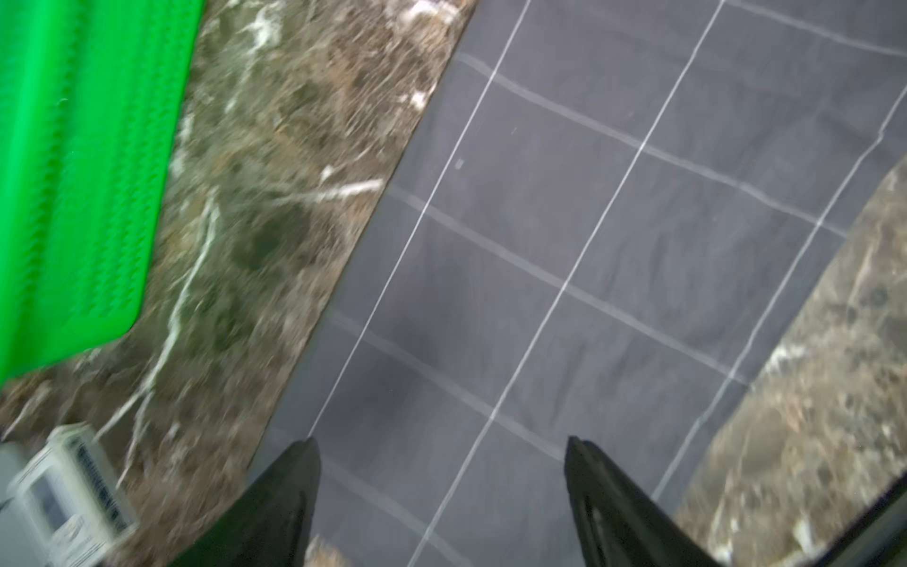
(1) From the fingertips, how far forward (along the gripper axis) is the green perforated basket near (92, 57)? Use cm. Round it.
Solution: 14
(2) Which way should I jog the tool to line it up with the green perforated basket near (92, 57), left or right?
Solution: left
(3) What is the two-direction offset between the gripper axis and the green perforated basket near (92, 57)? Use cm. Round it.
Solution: left 19; up 11
